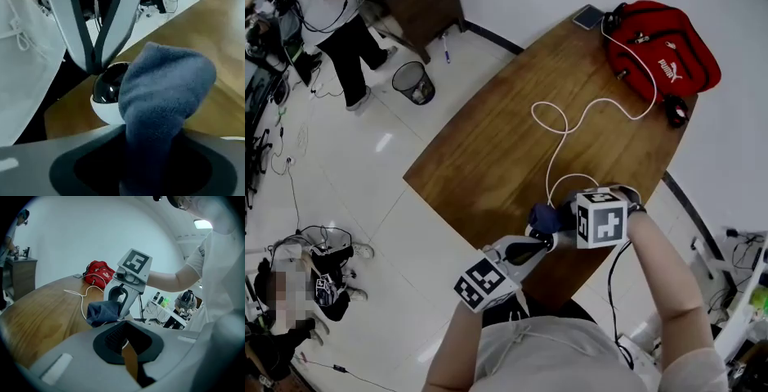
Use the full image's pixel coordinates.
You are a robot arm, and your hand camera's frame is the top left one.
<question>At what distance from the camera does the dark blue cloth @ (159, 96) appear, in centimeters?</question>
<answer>Somewhere near 8.9 centimeters.</answer>
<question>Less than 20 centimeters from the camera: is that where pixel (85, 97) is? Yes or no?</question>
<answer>No.</answer>
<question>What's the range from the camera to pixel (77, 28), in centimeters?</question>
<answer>Close to 10.5 centimeters.</answer>
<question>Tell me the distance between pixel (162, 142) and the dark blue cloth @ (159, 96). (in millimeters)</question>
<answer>Close to 30 millimeters.</answer>
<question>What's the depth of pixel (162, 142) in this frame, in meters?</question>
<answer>Pixel (162, 142) sits about 0.086 meters away.</answer>
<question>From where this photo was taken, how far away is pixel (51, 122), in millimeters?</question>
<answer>304 millimeters or so.</answer>
